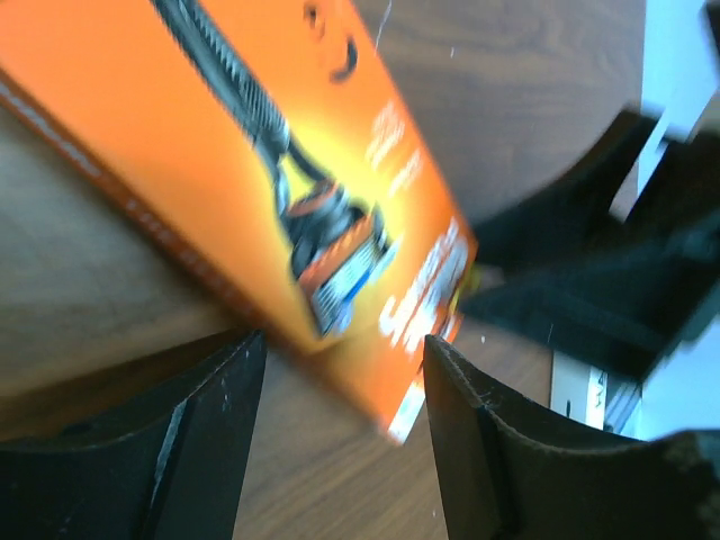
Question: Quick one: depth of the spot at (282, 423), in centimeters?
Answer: Roughly 17.3 centimeters

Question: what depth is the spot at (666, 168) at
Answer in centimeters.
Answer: Roughly 19.7 centimeters

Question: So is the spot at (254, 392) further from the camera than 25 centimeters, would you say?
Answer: No

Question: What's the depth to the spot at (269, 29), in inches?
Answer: Roughly 5.0 inches

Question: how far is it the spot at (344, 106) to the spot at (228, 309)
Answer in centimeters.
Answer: Roughly 8.1 centimeters

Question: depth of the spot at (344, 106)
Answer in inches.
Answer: Roughly 5.9 inches

